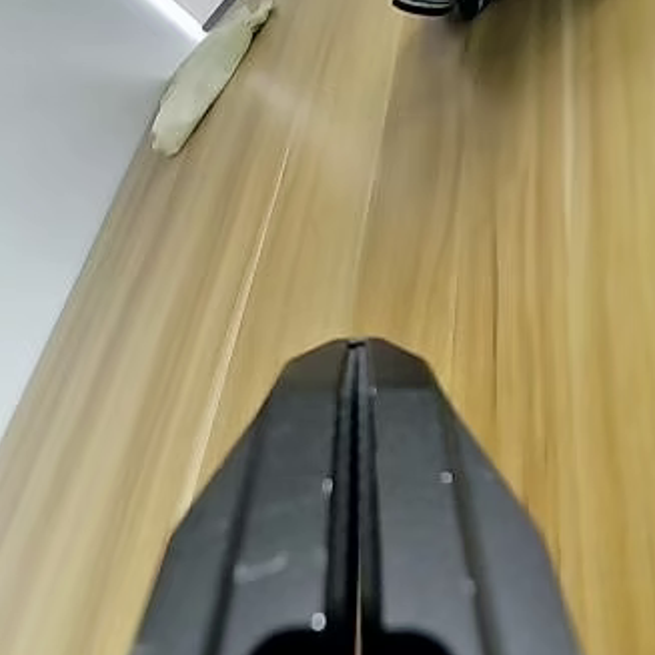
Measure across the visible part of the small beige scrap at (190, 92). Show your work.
Actual size ~ 23.1 cm
Edges: (152, 145), (250, 10)
Size in pixels = sqrt((250 - 152)**2 + (145 - 10)**2) = 167 px
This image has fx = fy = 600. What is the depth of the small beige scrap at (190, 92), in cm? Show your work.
Depth = focal length * actual size / size in pixels = 600 * 23.1 / 167 = 83.0 cm
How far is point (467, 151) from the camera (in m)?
0.31
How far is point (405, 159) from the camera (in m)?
0.36
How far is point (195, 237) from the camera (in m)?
0.58
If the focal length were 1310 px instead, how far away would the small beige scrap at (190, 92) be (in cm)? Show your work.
Depth = focal length * actual size / size in pixels = 1310 * 23.1 / 167 = 181.2 cm
